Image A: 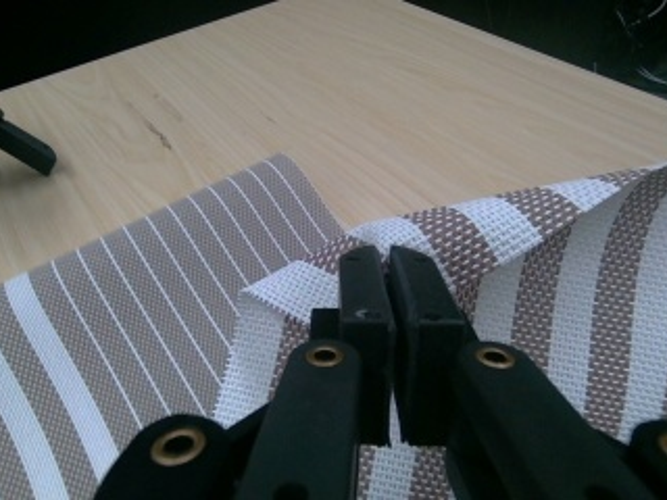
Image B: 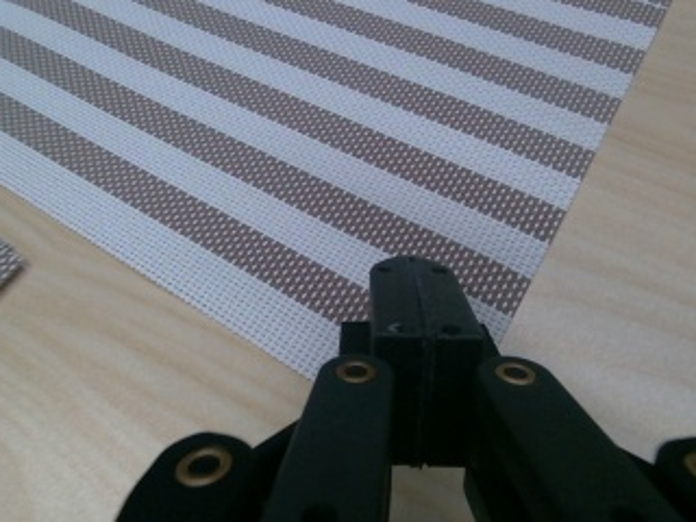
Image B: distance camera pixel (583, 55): 0.151 m.
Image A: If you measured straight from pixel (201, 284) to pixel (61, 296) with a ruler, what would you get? 0.067 m.
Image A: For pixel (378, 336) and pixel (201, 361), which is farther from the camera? Pixel (201, 361).
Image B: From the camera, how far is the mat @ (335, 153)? 0.141 m.
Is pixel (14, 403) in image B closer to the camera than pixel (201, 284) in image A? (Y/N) Y.
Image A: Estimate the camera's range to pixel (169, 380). 0.217 m.
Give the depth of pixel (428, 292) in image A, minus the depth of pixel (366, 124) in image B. -0.060 m.
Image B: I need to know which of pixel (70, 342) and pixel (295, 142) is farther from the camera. Pixel (295, 142).
